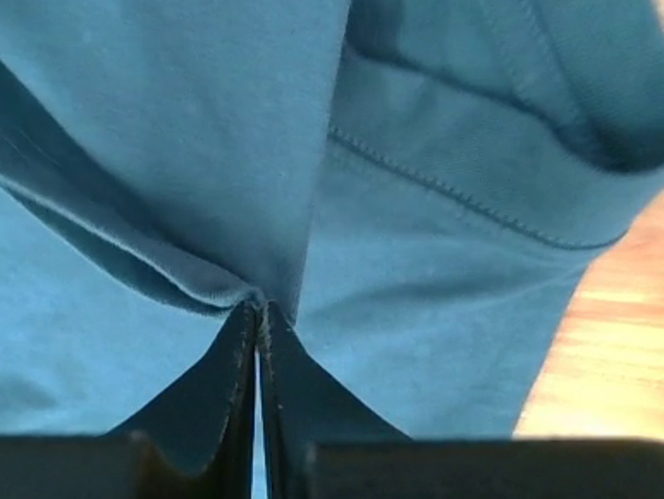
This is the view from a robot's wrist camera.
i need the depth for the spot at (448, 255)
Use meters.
0.183 meters
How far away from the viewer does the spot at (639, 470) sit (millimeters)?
34 millimeters
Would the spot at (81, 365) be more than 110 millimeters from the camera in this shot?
yes
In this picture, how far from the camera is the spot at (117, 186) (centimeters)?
16.6 centimeters
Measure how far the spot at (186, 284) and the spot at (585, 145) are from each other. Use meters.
0.097 meters
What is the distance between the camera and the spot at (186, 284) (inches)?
6.2 inches
